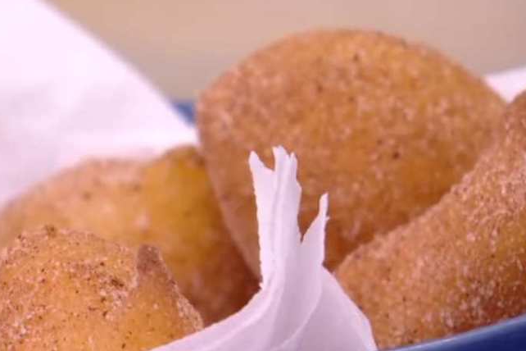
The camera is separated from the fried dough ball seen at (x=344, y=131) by 27.5 centimeters.
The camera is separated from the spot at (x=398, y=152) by 27.1 centimeters.
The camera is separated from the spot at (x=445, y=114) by 27.5 centimeters.
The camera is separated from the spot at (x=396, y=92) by 27.7 centimeters.
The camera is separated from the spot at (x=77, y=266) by 22.6 centimeters.
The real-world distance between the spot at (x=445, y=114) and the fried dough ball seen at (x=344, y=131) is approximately 1.6 centimeters.
